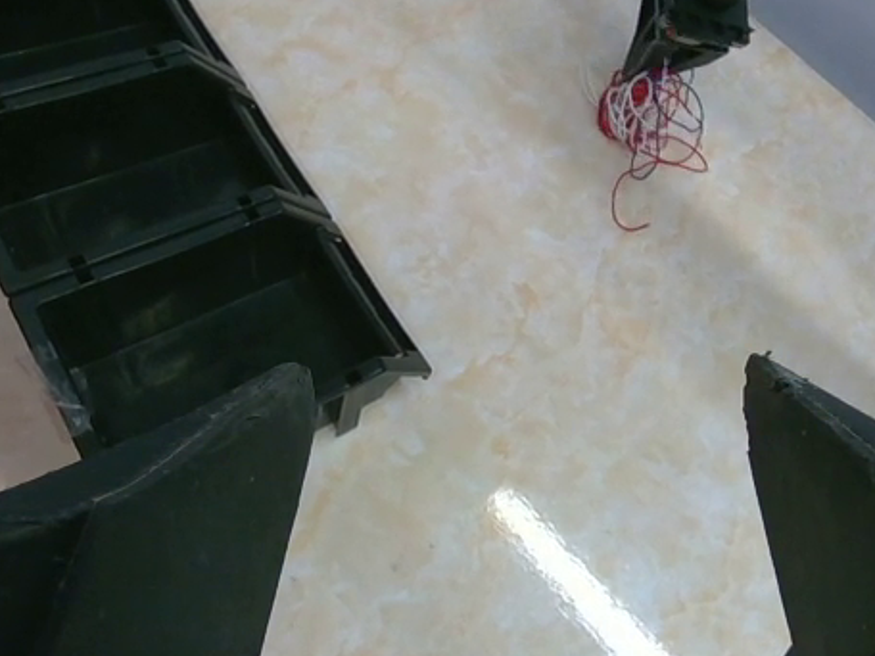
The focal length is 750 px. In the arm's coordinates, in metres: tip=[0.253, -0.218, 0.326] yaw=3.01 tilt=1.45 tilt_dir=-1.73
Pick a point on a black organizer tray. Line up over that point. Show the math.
Black organizer tray: at (81, 171)
Going straight down, the gripper lands at: (387, 619)
Error right in the image: about -0.220 m
Error up in the image: about 0.244 m
Image right, in the arm's axes = (cos(yaw), sin(yaw)) = (cos(3.01), sin(3.01)) = (-0.991, 0.131)
Image up, in the arm's axes = (-sin(yaw), cos(yaw)) = (-0.131, -0.991)
Move = error right * image right + error up * image up = -0.220 * (-0.991, 0.131) + 0.244 * (-0.131, -0.991) = (0.186, -0.271) m
Goal = tip + move = (0.253, -0.218) + (0.186, -0.271) = (0.439, -0.489) m
Length of the move = sqrt(0.186^2 + (-0.271)^2) = 0.329 m
Lined up before moving (within 0.02 m)? 0.329 >= 0.02, so no
